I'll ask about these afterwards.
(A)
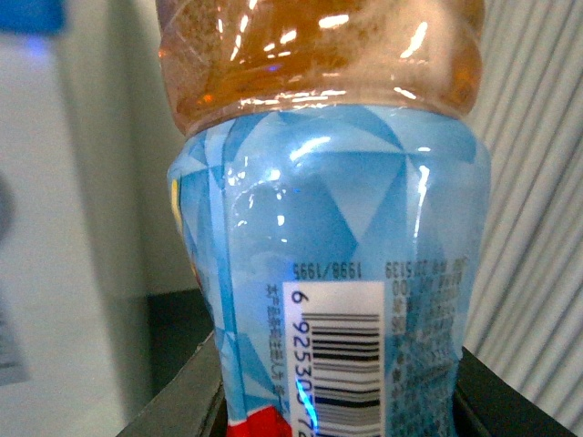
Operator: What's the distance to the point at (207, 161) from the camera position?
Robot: 6.7 centimeters.
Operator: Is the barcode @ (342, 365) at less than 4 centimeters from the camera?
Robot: No.
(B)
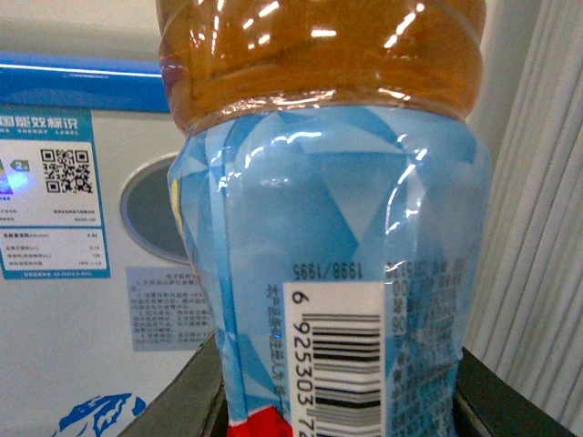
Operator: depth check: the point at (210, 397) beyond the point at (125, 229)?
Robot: No.
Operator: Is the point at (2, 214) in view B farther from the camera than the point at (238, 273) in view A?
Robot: Yes.
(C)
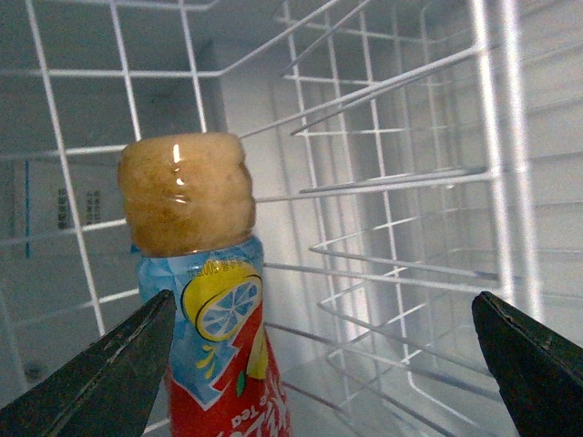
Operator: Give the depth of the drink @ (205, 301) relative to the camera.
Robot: 14.7 centimeters.
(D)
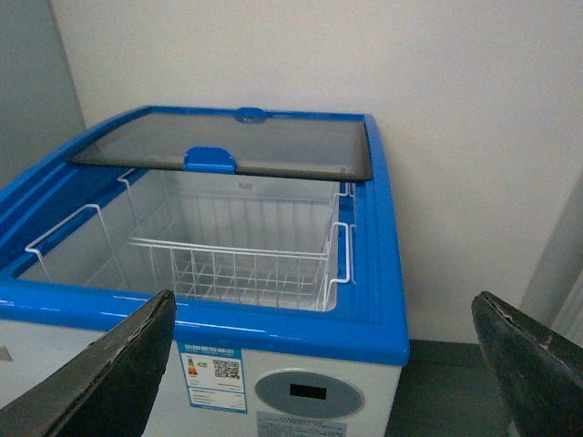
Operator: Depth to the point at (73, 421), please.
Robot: 6.1 centimeters.
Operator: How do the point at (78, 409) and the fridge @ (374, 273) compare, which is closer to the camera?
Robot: The point at (78, 409).
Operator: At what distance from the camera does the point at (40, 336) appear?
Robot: 39.0 centimeters.
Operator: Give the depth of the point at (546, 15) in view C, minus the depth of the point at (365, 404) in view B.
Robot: 22.8 centimeters.
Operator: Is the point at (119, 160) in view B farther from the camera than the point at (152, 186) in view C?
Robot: Yes.
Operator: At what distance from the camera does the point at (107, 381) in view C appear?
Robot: 7.0 centimeters.
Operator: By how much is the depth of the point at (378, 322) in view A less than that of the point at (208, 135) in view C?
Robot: 9.3 centimeters.
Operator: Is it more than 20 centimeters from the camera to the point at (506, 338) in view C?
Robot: No.
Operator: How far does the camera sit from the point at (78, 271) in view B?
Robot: 25.8 centimeters.
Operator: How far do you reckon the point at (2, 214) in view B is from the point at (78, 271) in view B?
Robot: 6.0 centimeters.
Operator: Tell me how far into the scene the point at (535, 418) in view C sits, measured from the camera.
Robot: 7.9 centimeters.
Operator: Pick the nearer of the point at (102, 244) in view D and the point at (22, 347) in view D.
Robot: The point at (22, 347) in view D.
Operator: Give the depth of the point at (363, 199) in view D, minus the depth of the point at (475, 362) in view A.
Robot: 43.0 centimeters.
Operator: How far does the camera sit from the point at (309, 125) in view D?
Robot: 73.3 centimeters.
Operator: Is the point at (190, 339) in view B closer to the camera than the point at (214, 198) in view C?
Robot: No.
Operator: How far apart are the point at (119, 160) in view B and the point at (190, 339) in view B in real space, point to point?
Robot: 14.7 centimeters.
